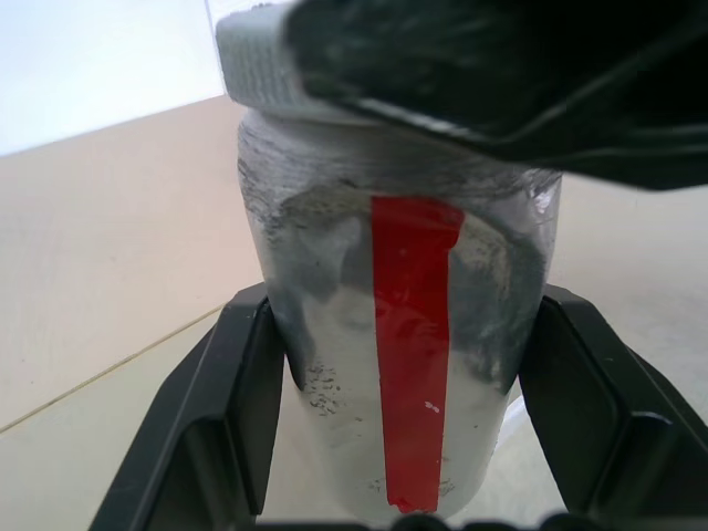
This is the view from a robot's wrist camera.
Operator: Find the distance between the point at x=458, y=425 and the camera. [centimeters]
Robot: 8.3 centimeters or so.
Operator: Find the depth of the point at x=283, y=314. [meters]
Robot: It's about 0.075 meters away.
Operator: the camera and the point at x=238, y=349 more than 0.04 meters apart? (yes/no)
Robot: Yes.
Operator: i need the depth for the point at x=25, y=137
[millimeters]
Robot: 531 millimeters.
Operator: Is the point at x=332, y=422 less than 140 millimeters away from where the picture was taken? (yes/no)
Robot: Yes.
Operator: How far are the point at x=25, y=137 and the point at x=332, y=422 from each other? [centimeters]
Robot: They're about 62.9 centimeters apart.
